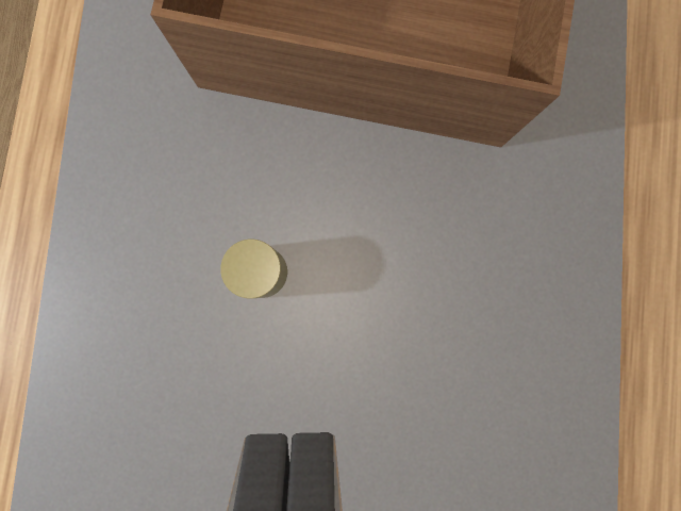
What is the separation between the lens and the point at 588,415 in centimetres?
27.6

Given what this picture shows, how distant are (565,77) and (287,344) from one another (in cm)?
26.3

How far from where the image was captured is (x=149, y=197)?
0.933 feet

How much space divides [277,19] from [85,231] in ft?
0.630

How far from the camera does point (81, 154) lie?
0.286 metres

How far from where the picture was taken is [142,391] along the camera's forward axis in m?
0.273

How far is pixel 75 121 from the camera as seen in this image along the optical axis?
0.946ft

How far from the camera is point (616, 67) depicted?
298mm

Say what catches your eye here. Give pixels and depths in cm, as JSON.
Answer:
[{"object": "cylinder", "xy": [253, 269], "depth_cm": 24.2}]

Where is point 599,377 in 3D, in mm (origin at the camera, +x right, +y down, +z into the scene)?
(168, 79, 278)

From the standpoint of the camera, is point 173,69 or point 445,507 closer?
point 445,507

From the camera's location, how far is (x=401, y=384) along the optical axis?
276 millimetres

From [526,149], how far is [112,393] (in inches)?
12.42

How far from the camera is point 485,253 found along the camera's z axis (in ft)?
0.933

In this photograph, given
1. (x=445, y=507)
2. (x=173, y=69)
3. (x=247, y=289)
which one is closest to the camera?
(x=247, y=289)

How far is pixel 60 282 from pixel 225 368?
0.121 meters

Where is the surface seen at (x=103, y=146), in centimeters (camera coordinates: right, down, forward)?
(-15.9, -7.3, 28.7)

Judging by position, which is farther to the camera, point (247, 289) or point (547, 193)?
point (547, 193)
